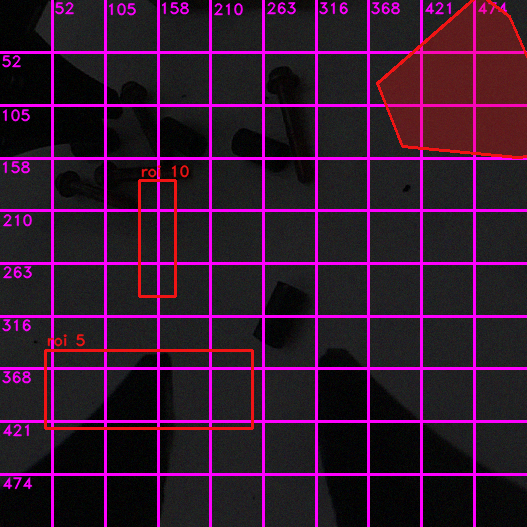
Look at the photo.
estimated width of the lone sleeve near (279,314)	0.019m
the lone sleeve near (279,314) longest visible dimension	0.035m
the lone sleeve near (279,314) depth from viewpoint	0.291m
